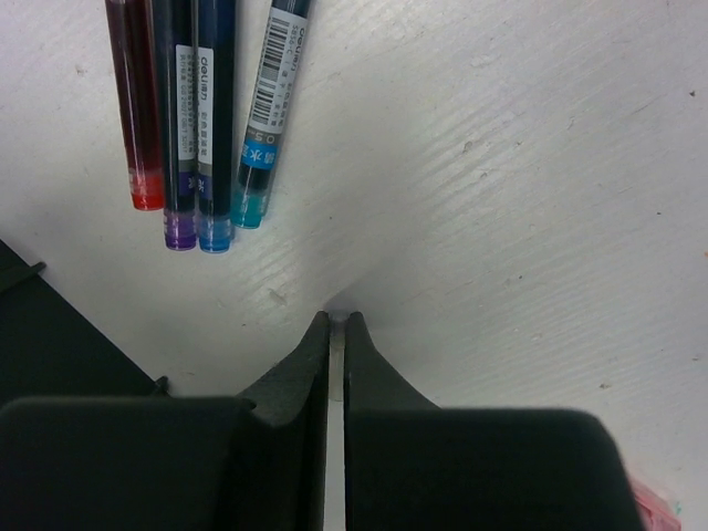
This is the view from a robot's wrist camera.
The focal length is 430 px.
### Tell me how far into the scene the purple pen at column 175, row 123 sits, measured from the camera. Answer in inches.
4.7 in.

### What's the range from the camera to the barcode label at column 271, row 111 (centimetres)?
11.6 cm.

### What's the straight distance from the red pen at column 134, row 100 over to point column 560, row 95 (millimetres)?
118 mm.

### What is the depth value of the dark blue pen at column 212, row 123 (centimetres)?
11.7 cm.

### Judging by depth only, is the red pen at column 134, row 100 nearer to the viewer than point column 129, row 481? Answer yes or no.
No.

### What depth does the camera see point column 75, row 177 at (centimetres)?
13.4 cm.

